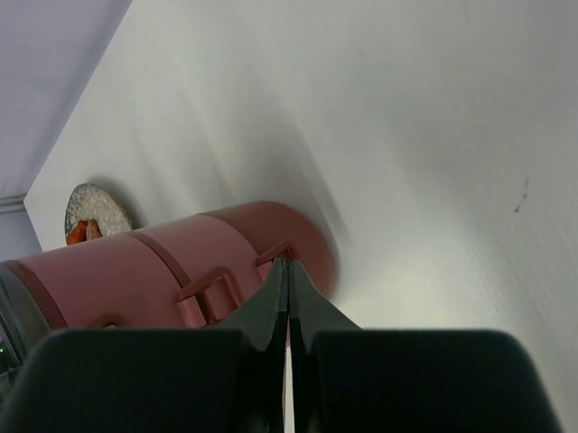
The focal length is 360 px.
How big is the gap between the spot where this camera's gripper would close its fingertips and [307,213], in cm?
20.1

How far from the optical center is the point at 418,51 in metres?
0.259

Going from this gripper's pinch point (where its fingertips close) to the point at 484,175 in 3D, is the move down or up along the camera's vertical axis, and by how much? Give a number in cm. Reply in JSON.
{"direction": "up", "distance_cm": 5.1}

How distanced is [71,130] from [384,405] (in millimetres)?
724

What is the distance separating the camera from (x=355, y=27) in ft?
0.930

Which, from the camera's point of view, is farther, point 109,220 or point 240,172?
point 109,220

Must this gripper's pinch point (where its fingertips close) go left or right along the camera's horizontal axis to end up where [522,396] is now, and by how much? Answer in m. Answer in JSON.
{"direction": "right", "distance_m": 0.022}

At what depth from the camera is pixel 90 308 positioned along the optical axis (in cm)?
17.8

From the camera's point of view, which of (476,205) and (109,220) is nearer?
(476,205)

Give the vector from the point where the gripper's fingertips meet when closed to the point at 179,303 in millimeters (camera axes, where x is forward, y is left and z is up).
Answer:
(59, 65, -30)

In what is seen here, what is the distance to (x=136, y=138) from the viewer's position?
49.7cm

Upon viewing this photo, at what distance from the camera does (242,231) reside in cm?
27.6

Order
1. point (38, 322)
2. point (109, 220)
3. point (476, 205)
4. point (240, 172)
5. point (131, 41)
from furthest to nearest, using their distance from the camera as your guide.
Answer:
1. point (109, 220)
2. point (131, 41)
3. point (240, 172)
4. point (476, 205)
5. point (38, 322)

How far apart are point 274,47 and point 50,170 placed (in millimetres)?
606

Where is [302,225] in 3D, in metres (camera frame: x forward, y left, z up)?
(0.330, -0.010, -0.005)

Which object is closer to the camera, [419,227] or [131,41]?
[419,227]

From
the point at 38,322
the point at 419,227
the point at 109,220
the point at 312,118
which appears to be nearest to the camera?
the point at 38,322

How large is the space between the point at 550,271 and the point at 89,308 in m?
0.286

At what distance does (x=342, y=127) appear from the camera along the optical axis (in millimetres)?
308

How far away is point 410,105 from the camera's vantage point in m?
0.270

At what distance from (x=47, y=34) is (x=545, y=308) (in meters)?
0.617

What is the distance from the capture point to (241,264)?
0.250 m

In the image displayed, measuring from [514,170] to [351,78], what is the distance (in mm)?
143

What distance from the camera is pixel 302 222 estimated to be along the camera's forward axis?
335 millimetres

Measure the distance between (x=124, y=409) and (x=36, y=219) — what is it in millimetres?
977

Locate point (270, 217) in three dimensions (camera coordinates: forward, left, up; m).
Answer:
(0.316, 0.020, 0.002)

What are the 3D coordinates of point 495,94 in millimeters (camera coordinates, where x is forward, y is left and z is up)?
(237, -137, 85)
